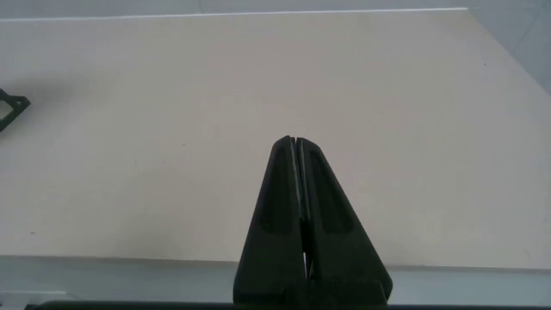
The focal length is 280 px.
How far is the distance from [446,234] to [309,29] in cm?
48.8

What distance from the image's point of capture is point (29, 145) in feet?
1.41

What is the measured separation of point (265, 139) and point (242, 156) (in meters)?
0.04

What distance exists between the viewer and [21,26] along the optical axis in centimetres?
70.3

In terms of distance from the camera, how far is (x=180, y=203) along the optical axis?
0.36m

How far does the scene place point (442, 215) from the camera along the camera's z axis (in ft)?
1.07

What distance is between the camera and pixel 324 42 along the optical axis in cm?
58.3

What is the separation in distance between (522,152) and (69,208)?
1.978 ft

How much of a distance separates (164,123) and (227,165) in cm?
14.3

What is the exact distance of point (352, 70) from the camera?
518 mm

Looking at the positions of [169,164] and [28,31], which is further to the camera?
[28,31]

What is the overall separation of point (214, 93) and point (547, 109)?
0.53 m

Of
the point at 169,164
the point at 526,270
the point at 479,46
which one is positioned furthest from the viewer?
the point at 479,46

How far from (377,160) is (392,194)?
0.05 meters

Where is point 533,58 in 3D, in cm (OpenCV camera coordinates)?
(69.6, -25.6, 75.2)

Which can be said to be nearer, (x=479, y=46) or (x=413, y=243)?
(x=413, y=243)

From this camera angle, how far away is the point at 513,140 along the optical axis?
0.39 meters

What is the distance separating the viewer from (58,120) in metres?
0.46

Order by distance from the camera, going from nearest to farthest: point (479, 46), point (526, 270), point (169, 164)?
point (526, 270), point (169, 164), point (479, 46)

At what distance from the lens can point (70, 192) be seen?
1.227ft

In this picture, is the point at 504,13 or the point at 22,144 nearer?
the point at 22,144

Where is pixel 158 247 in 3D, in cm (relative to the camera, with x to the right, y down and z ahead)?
(-13.3, 10.9, 32.2)

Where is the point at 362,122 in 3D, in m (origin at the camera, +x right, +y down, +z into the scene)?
(0.135, -0.047, 0.430)
